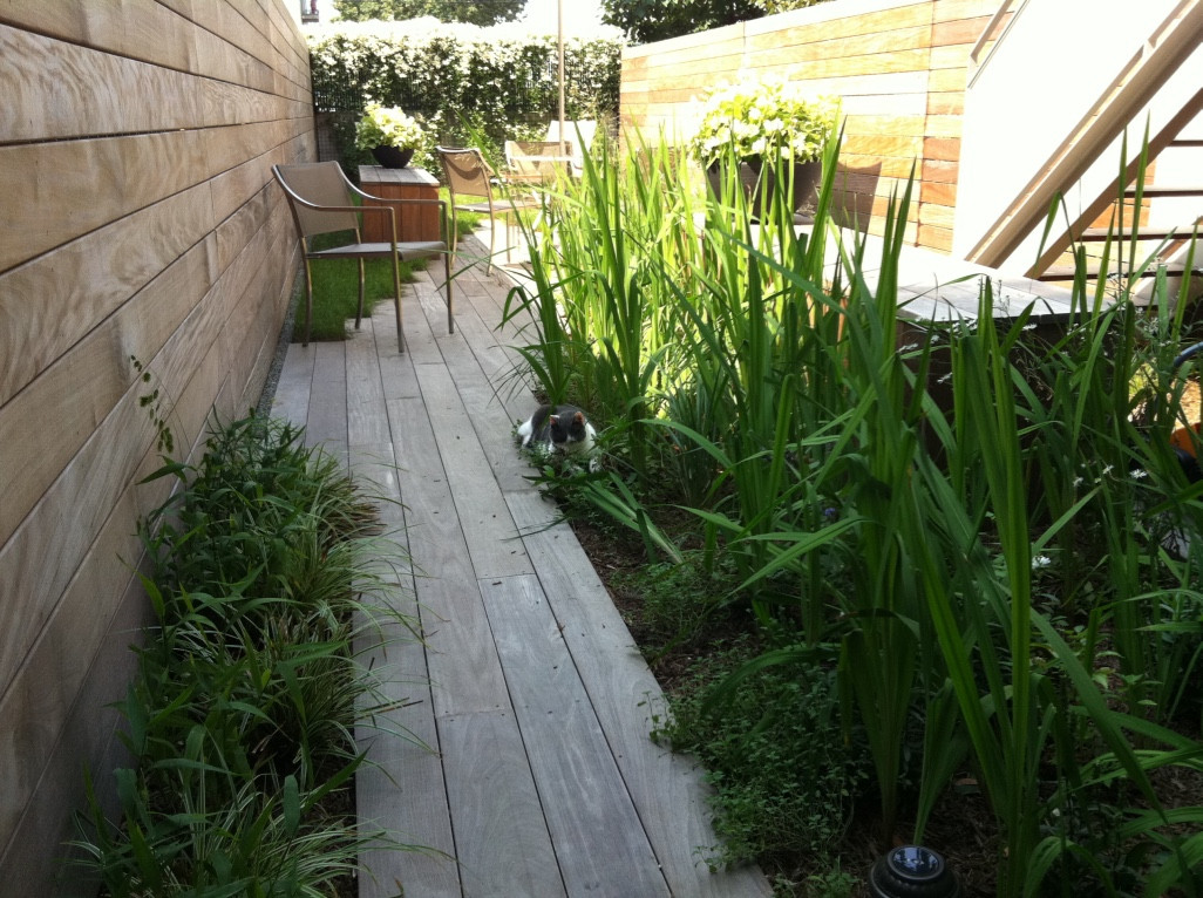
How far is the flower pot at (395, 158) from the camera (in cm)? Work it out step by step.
Edges: (370, 152), (412, 158)
True size ≈ 36.3 cm
Apparent size = √((412 − 370)² + (158 − 152)²) = 42 px
Focal length ≈ 1010 px
Depth = focal length × true size ÷ apparent size = 1010 × 36.3 ÷ 42 = 872.9 cm
